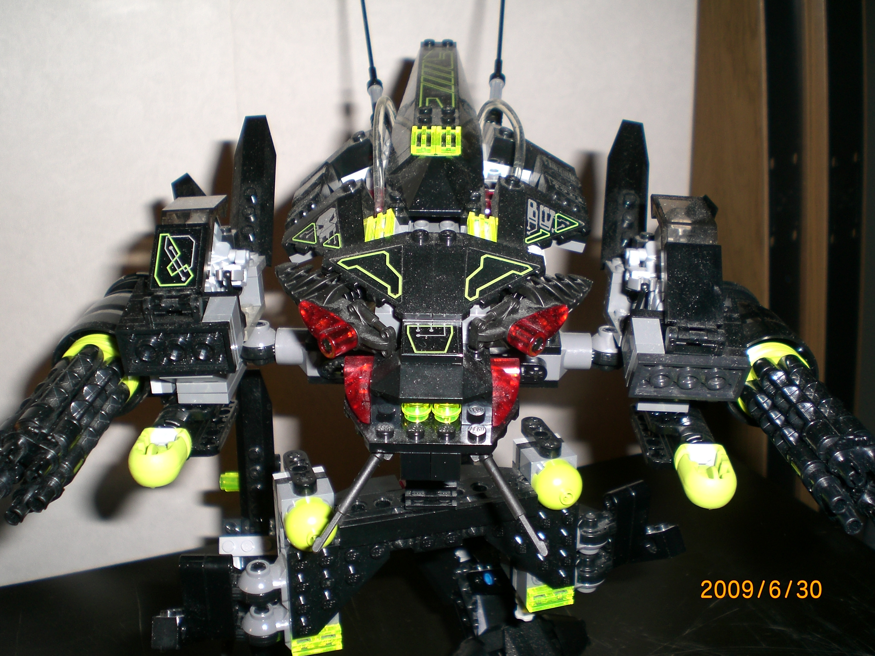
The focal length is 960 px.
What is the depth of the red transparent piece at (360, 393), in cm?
26.1
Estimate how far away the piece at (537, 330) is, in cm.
26.5
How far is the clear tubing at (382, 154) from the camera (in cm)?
29.1
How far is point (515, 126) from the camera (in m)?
0.338
